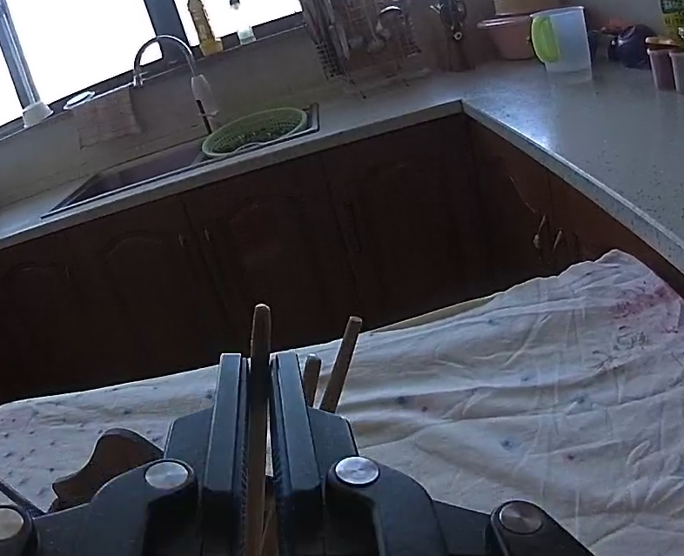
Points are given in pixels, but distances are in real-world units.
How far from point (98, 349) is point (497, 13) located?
1.58m

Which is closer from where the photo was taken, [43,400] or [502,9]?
[43,400]

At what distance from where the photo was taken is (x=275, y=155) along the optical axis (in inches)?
48.17

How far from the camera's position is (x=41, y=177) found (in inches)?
68.87

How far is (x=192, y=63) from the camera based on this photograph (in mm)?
1539

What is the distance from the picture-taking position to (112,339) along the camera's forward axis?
56.25 inches

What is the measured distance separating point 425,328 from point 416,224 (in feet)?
2.66

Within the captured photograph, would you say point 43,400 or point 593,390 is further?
point 43,400

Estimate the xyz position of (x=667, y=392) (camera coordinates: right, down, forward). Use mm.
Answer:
(262, 95, 364)

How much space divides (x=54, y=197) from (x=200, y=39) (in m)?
0.72

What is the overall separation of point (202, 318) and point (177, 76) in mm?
820

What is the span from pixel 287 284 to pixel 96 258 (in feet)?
1.69

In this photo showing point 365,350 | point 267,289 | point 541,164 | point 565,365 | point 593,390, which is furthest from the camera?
point 267,289

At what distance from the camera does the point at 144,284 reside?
135.7 cm

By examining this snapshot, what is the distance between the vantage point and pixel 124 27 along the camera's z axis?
172.3 cm

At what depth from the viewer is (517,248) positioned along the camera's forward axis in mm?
1063

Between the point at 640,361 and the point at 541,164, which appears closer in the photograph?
the point at 640,361

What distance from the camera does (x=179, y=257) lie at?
132.7 centimetres

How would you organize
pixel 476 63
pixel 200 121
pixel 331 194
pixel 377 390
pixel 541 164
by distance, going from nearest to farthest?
pixel 377 390, pixel 541 164, pixel 331 194, pixel 476 63, pixel 200 121

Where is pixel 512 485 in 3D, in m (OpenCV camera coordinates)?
(0.123, 0.145, 0.346)

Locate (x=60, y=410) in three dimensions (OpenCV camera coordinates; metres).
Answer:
(-0.320, 0.162, 0.551)

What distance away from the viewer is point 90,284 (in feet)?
4.42

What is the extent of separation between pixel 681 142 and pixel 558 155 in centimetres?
19.2
